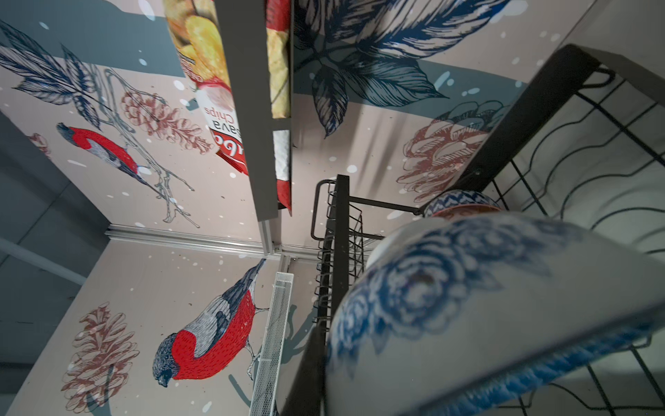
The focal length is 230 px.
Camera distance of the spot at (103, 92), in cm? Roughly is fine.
43
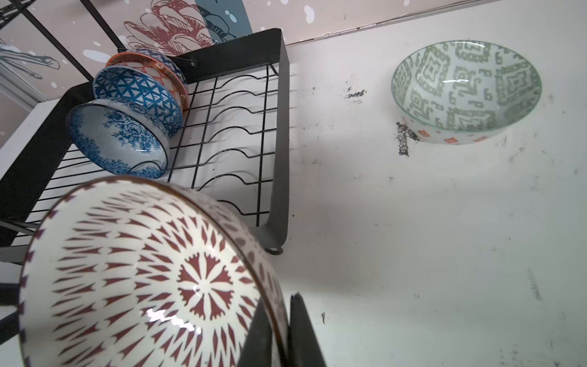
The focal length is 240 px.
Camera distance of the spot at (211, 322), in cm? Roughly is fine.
13
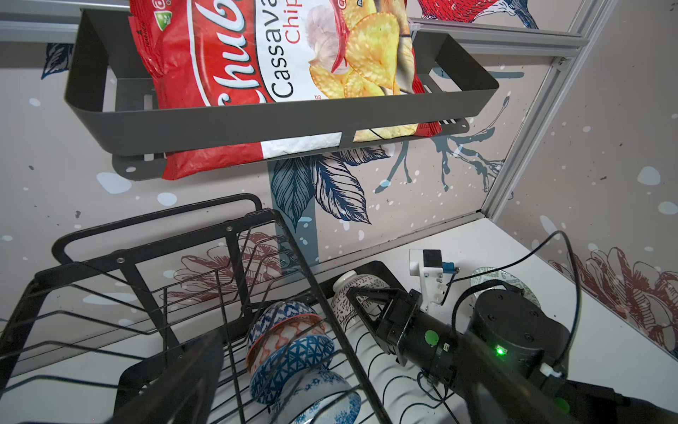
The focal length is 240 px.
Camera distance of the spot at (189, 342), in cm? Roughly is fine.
34
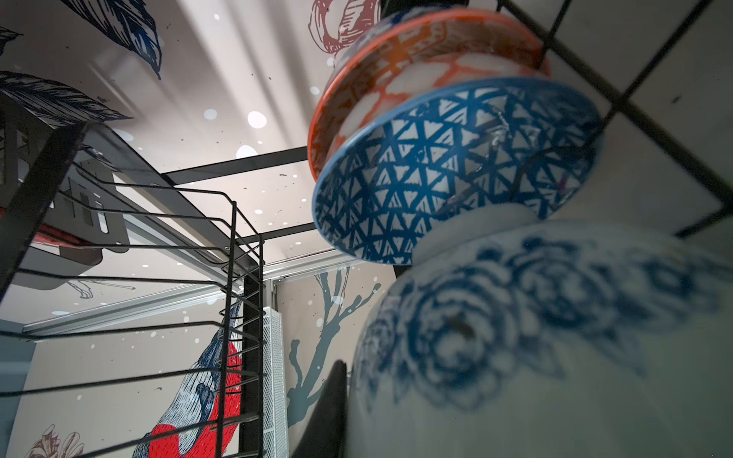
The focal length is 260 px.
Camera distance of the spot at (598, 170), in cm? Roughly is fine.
9
